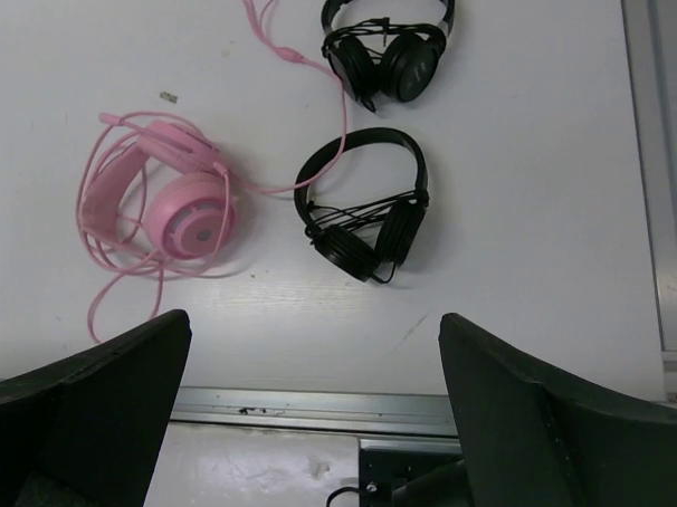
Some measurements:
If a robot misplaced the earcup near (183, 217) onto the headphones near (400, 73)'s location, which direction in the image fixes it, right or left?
left
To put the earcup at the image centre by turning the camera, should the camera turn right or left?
left
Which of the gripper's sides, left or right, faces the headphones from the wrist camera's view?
right
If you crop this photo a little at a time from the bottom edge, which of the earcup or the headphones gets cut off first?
the earcup
